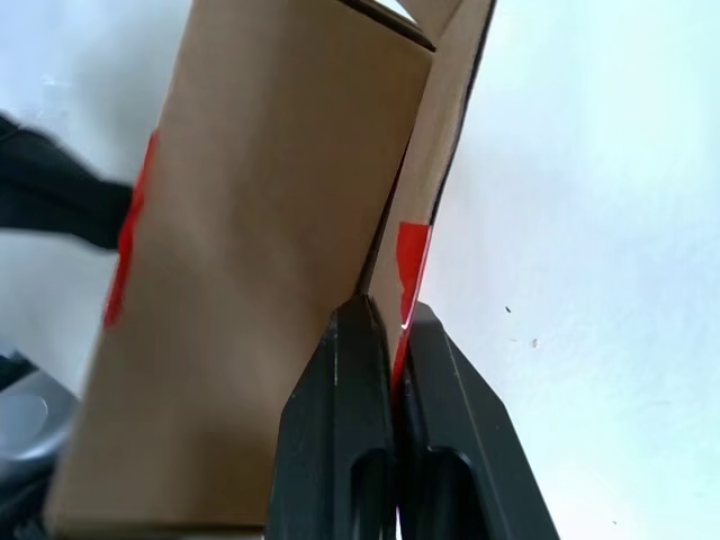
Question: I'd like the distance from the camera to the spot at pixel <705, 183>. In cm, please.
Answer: 17.3

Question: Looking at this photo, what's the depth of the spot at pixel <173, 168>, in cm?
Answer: 10.7

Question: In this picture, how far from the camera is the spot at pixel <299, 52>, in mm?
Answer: 121

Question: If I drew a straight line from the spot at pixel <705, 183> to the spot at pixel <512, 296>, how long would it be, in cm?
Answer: 8.6

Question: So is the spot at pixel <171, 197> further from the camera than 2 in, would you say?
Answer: yes

